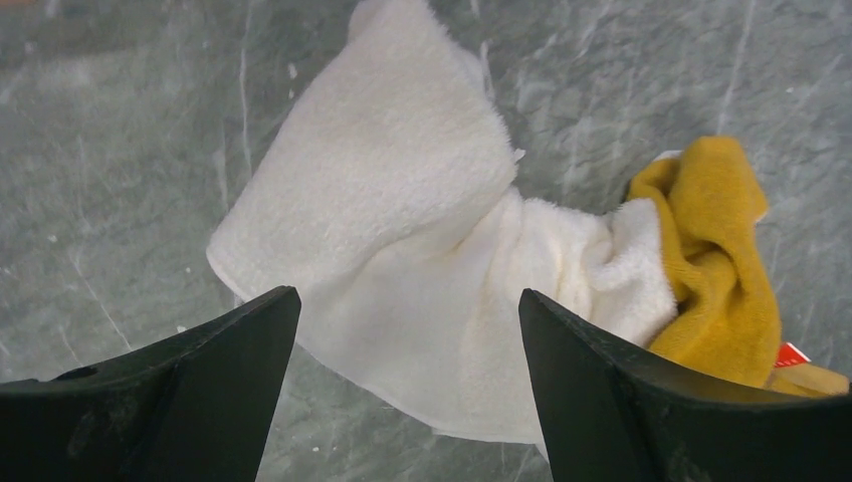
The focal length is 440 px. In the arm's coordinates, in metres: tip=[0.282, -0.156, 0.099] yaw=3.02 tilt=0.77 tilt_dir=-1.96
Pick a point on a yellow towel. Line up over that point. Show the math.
Yellow towel: pixel (719, 338)
Where the gripper would land: (384, 266)
Offset right in the image ≈ 0.163 m
Offset up in the image ≈ -0.037 m
Image right, in the arm's axes = (cos(yaw), sin(yaw)) = (cos(3.02), sin(3.02)) = (-0.993, 0.121)
Image up, in the arm's axes = (-sin(yaw), cos(yaw)) = (-0.121, -0.993)
Move = offset right · image right + offset up · image up = 0.163 · (-0.993, 0.121) + (-0.037) · (-0.121, -0.993) = (-0.157, 0.056) m
New position = tip + move = (0.282, -0.156) + (-0.157, 0.056) = (0.125, -0.100) m
Distance to move = √((-0.157)² + 0.056²) = 0.167 m
Lined up before the move (within 0.02 m)? 0.167 ≥ 0.02, so no
